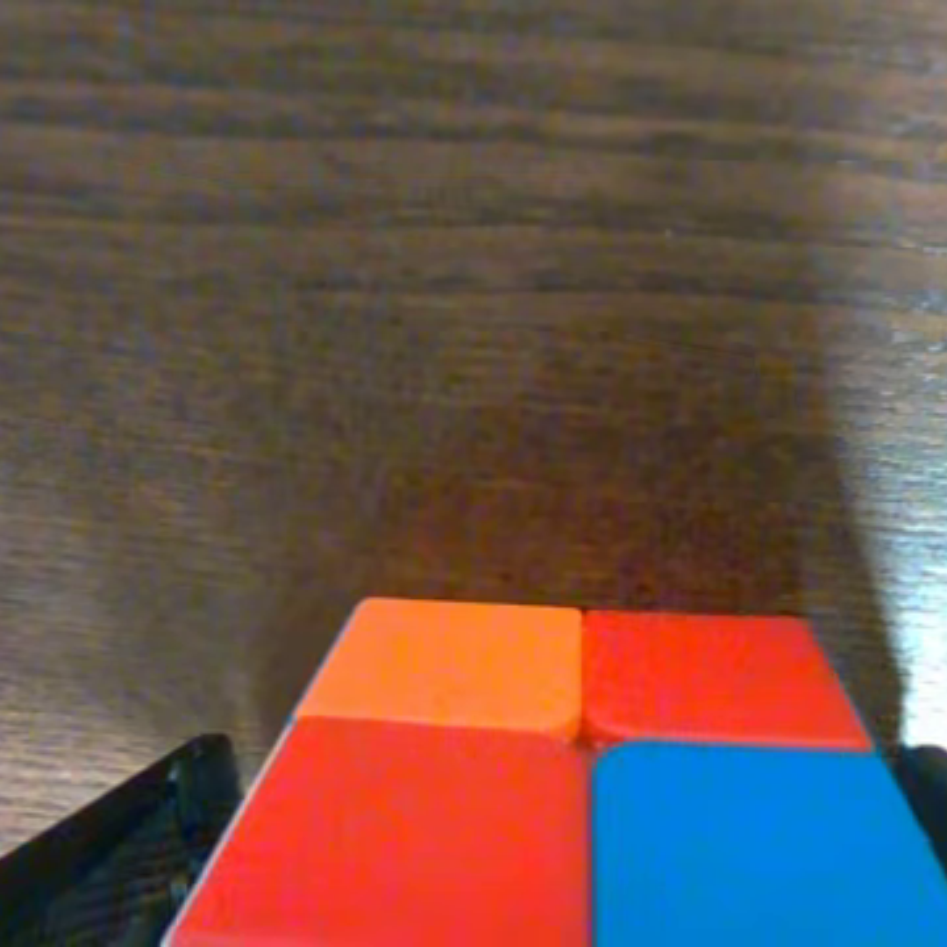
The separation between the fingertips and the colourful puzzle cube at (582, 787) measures 3 cm.
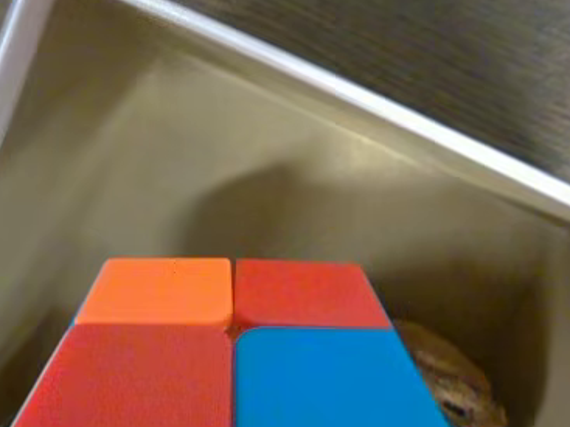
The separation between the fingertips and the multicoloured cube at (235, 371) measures 3 cm.
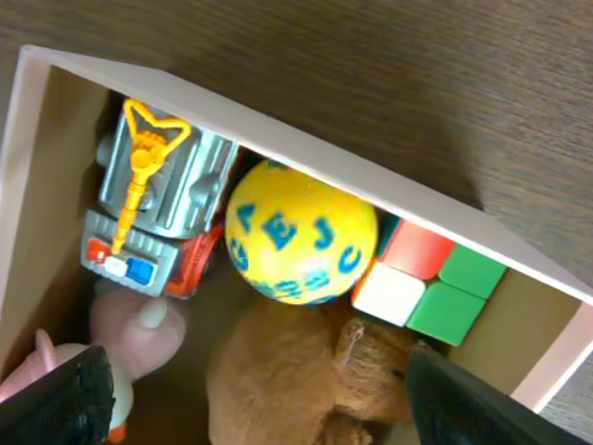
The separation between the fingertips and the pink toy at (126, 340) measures 12 cm.
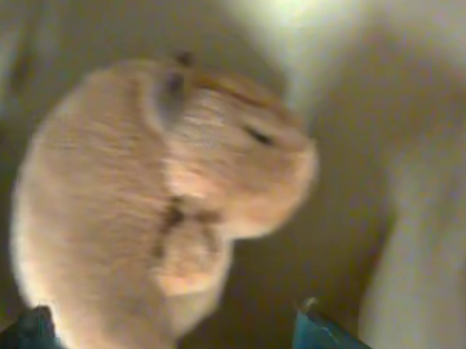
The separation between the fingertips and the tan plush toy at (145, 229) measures 4 cm.
